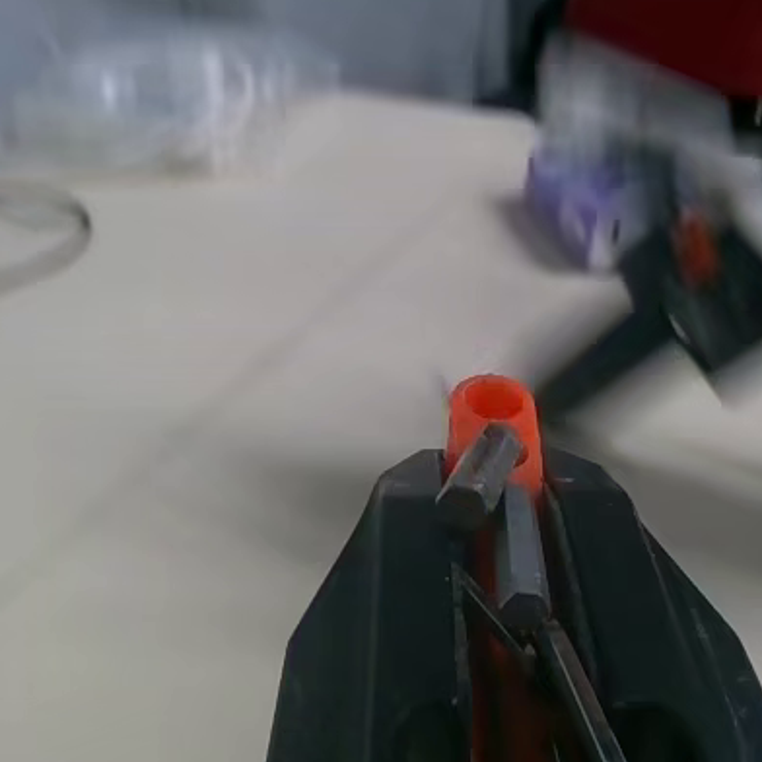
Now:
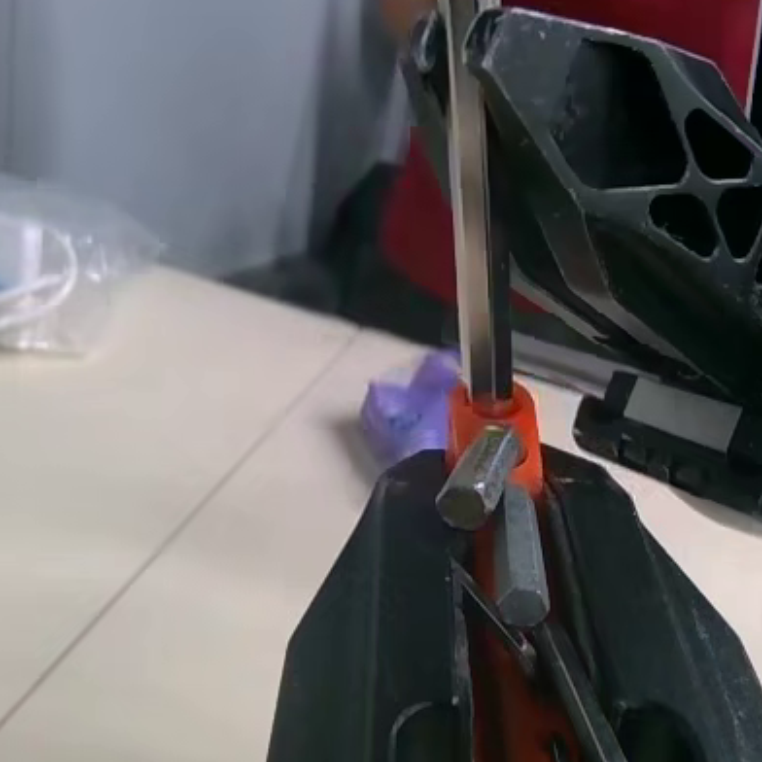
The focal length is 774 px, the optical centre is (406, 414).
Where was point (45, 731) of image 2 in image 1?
[228, 431]
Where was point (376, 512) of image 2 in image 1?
on the gripper
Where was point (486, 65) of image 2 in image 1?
moved
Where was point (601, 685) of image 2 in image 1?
on the gripper
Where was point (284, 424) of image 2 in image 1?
[451, 211]
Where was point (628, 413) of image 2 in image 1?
moved
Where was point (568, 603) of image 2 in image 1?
on the gripper
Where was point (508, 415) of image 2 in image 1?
on the gripper
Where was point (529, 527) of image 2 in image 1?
on the gripper
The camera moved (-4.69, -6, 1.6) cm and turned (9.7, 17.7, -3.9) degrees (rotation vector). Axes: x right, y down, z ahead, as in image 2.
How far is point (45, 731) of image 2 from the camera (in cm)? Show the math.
In image 1: (228, 431)
Lens distortion: small
Corrected for the turn = (228, 431) rotated by (-9.7, -17.7, 3.9) degrees = (-65, 553)
Shift in y = 553 - 731 = -178 px
Pixels from centre = 553 - 414 = 139 px
Depth = (focal length * move down - pixels from centre * move ahead) / shift = (774 * (-6) - 139 * 1.6) / (-178) = (-4644 - 222.4) / (-178) = -4866.4 / (-178) = 27.3 cm
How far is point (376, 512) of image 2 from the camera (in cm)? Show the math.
In image 1: it moves with the camera, so can't triangulate
Depth ≈ 7.7 cm
